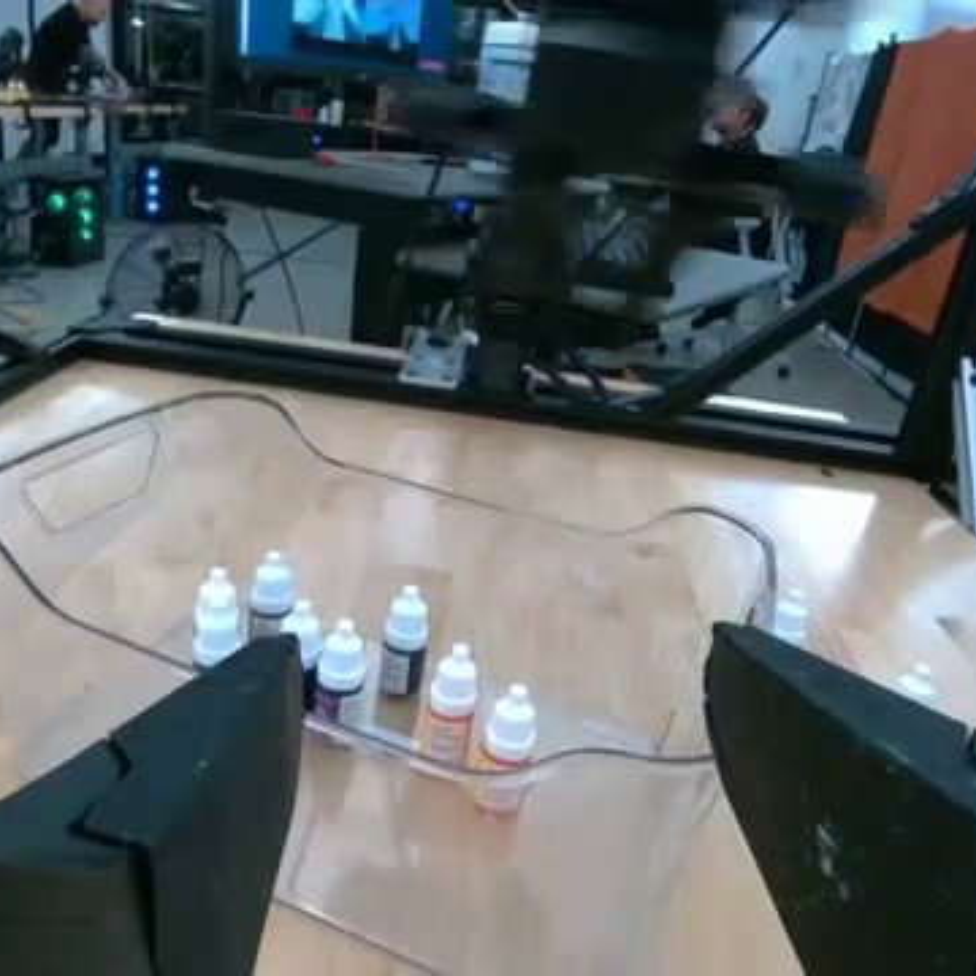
How far forward of the tool tip is the white cap at pixel (x=345, y=649), along the tool axis in cm? Number only.
20.6
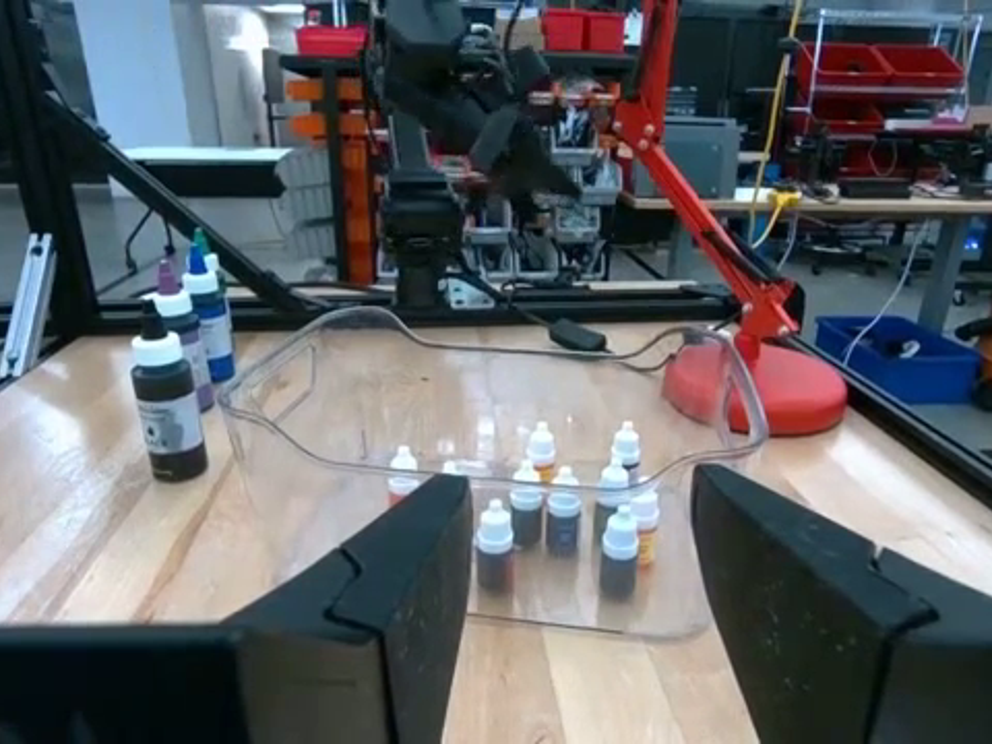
How far forward of the tool tip is the white cap at pixel (x=497, y=519), along the tool axis in cm? Number only.
15.8
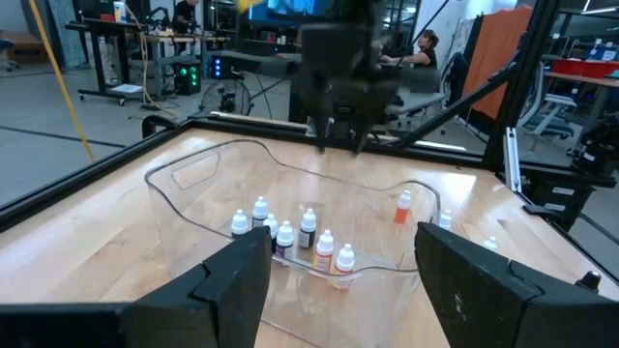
How far forward of the tool tip is the white cap at pixel (x=261, y=206), along the tool axis in cm? Number only.
25.3
